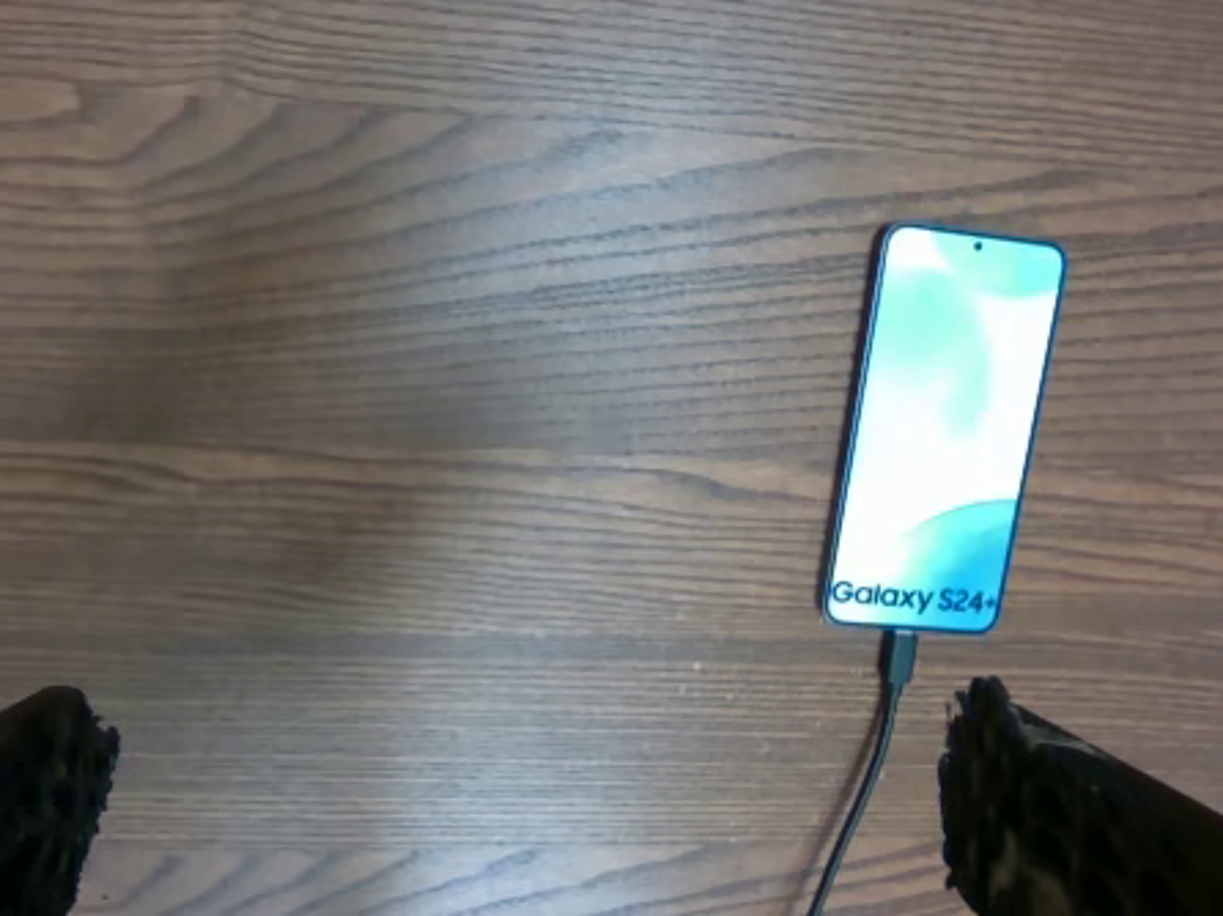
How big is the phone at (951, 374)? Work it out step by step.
Actual span ≈ 15.4 cm
Edge pixels: (909, 626), (976, 234)
Span in the image = √((976 − 909)² + (626 − 234)²) = 398 px
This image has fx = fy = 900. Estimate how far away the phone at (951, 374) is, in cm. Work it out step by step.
Distance from the camera = focal length × actual span ÷ span in the image = 900 × 15.4 ÷ 398 = 34.8 cm
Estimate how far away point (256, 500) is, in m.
0.327
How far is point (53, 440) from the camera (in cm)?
31.5
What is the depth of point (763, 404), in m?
0.344
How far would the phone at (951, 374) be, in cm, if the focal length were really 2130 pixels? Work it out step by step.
Distance from the camera = focal length × actual span ÷ span in the image = 2130 × 15.4 ÷ 398 = 82.4 cm
